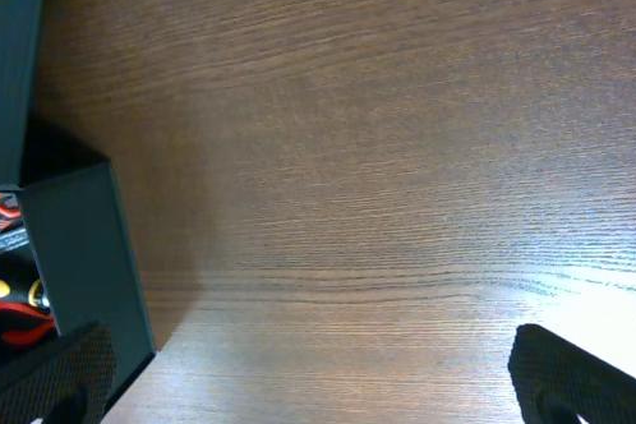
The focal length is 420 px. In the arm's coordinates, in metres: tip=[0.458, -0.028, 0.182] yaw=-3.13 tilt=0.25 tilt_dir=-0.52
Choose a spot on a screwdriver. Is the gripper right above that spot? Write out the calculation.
Screwdriver: pixel (10, 285)
Going straight down, the gripper lands at: (375, 161)
Error right in the picture ≈ -0.297 m
Error up in the picture ≈ -0.119 m
Picture right, in the arm's axes = (cos(yaw), sin(yaw)) = (cos(-3.13), sin(-3.13)) = (-1.000, -0.012)
Picture up, in the arm's axes = (-sin(yaw), cos(yaw)) = (0.012, -1.000)
Move = error right × picture right + error up × picture up = -0.297 × (-1.000, -0.012) + (-0.119) × (0.012, -1.000) = (0.296, 0.123) m
Target = tip + move = (0.458, -0.028) + (0.296, 0.123) = (0.754, 0.095) m
Distance to move = √(0.296² + 0.123²) = 0.321 m
Lined up (within 0.02 m)? 0.321 ≥ 0.02, so no
